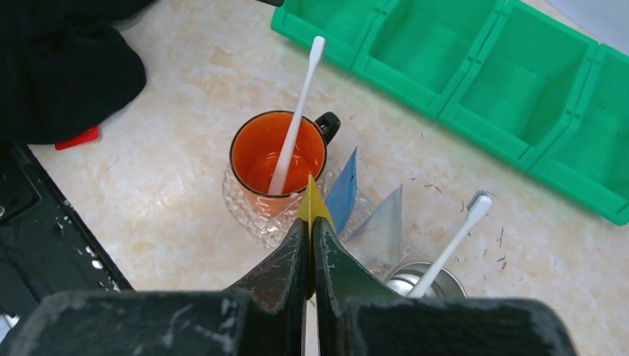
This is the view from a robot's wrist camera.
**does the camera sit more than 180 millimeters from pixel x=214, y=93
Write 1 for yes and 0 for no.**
1

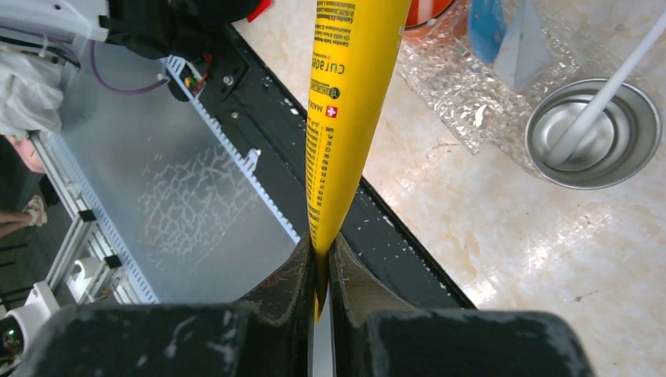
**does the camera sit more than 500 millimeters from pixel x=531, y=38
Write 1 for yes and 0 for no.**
0

